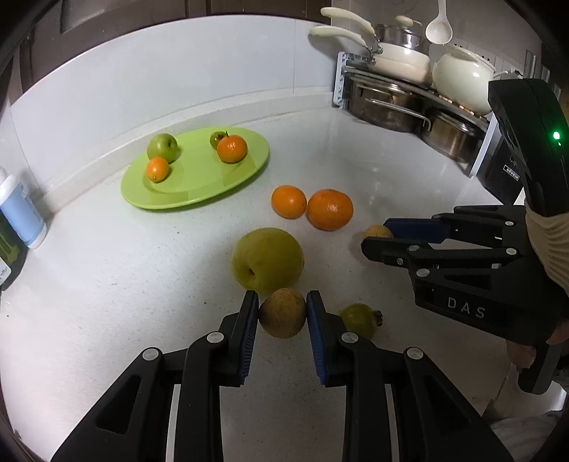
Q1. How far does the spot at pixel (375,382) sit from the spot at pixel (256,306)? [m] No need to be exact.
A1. ~0.08 meters.

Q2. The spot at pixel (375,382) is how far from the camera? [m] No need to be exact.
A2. ~0.05 meters.

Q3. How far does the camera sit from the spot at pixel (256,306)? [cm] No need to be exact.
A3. ~11 centimeters.

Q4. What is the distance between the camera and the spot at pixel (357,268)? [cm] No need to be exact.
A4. ~18 centimeters.

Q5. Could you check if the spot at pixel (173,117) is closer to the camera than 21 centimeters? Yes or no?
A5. No.

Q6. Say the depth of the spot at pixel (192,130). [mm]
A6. ~342 millimeters.

